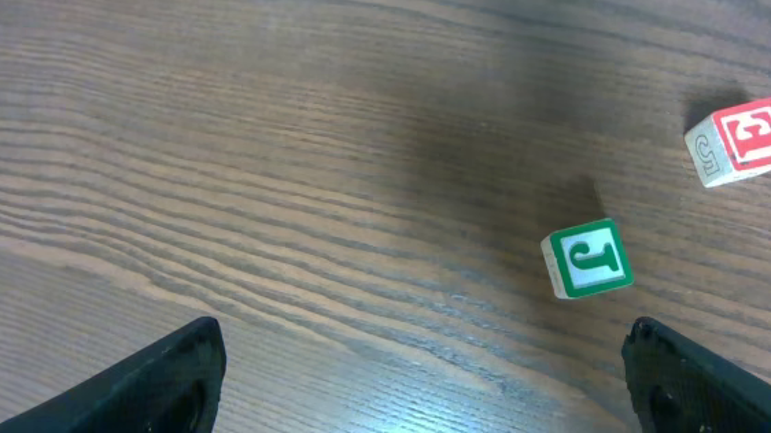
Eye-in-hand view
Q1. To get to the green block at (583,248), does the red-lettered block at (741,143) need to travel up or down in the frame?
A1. down

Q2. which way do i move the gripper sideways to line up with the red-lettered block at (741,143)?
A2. right

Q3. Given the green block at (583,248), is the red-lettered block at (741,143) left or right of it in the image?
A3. right

